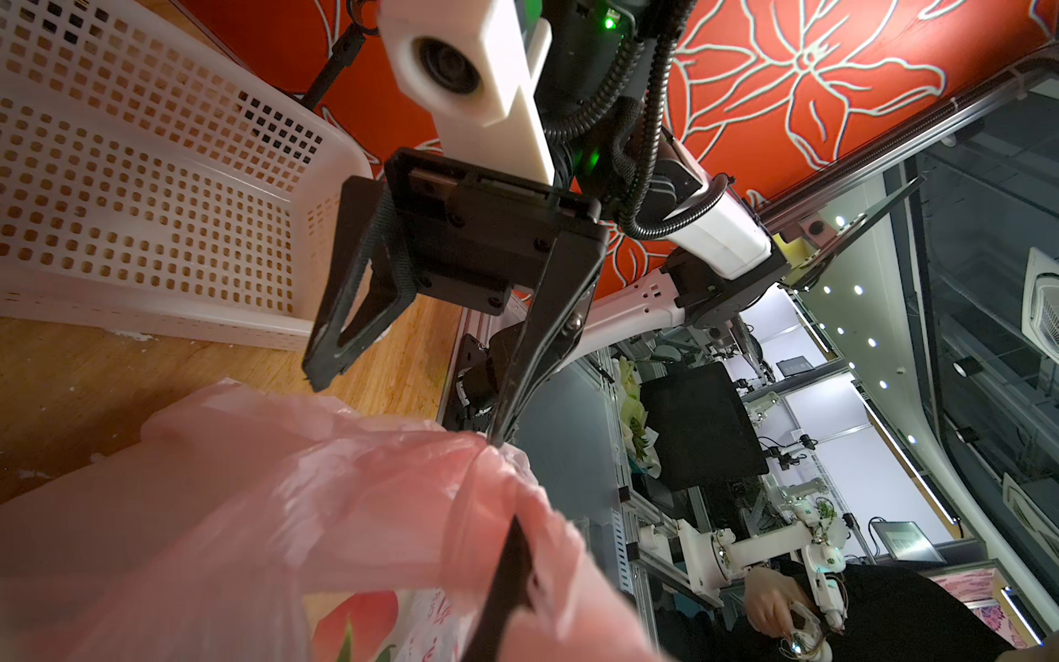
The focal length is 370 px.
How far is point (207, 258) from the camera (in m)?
0.360
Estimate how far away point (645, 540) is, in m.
0.835
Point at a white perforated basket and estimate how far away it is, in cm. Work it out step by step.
Pixel: (142, 189)
Opposite edges: (156, 331), (191, 38)
Apparent span = sqrt((191 - 156)**2 + (331 - 38)**2) = 295 px
Physical span ~ 25.0 cm
Depth = focal length * physical span / apparent span = 370 * 25.0 / 295 = 31.4 cm
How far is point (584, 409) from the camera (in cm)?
89.1
